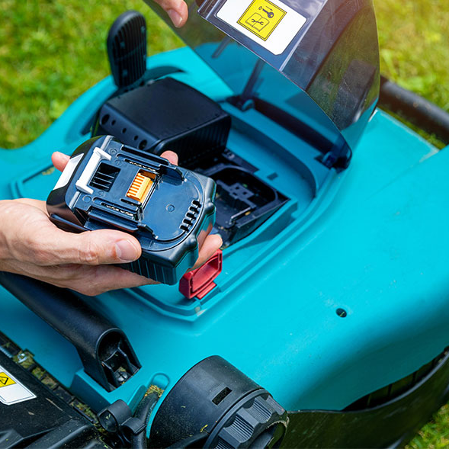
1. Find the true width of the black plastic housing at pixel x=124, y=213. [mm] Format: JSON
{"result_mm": 84}
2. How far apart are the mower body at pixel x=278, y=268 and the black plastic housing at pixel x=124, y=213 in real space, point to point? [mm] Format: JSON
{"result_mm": 175}
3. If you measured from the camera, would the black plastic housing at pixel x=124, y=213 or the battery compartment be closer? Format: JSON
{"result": "black plastic housing"}
